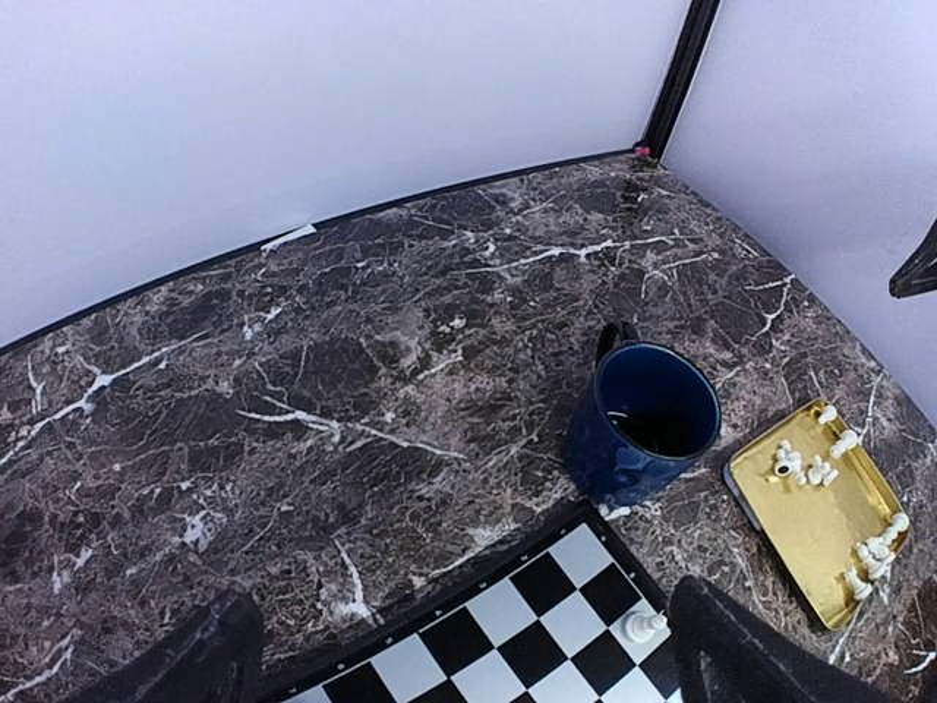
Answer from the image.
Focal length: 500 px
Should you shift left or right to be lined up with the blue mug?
right

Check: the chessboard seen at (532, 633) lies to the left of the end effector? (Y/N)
N

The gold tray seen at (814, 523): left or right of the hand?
right

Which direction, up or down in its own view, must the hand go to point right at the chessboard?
down

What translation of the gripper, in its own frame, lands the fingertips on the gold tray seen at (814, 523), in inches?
right by 11.8 inches / down by 7.1 inches / forward by 7.3 inches

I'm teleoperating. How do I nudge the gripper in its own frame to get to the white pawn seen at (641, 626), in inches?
right by 4.3 inches / down by 6.7 inches / forward by 4.3 inches

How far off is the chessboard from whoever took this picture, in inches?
about 10.3 inches

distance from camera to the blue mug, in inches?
about 14.1 inches

